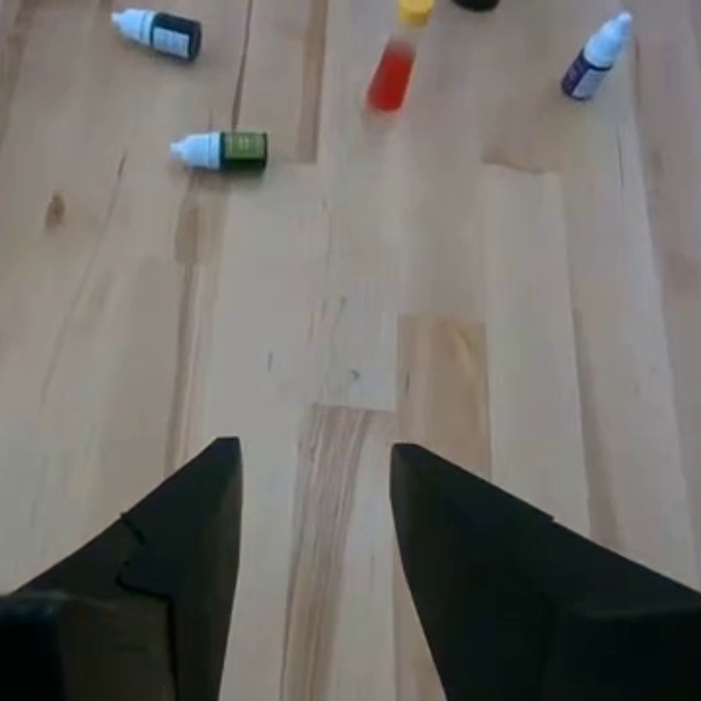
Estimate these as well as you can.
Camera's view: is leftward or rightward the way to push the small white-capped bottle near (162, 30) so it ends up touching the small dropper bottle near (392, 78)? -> Rightward
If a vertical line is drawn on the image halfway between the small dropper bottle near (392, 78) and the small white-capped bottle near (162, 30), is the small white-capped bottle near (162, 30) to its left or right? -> Left
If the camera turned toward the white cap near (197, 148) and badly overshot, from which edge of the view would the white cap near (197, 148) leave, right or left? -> Right
